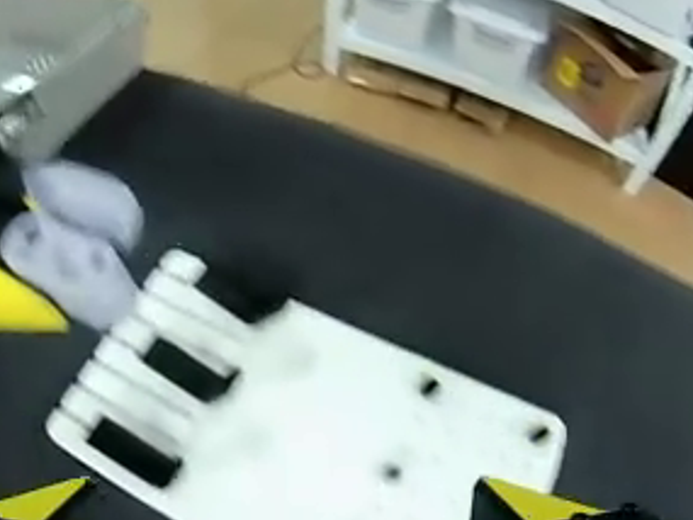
Which is the more faraway one, the spot at <310, 351> or the spot at <88, 18>? Answer in a sentence.
Answer:
The spot at <88, 18> lies farther out.
Is it the spot at <550, 200> or the spot at <125, 13> that's farther from the camera? Answer in a sentence.
Answer:
The spot at <550, 200> is the more distant one.
what is distance of the spot at <322, 78> to the camera
Tell me briefly.
Answer:
Somewhere near 174.3 centimetres.
Who is nearer to the camera, the spot at <62, 511> or the spot at <475, 117>? Answer in a sentence.
Answer:
That would be the spot at <62, 511>.
Work out how far the spot at <62, 511> is from the spot at <322, 78>. Tell me briefly.
Answer:
Straight line: 180.4 centimetres.
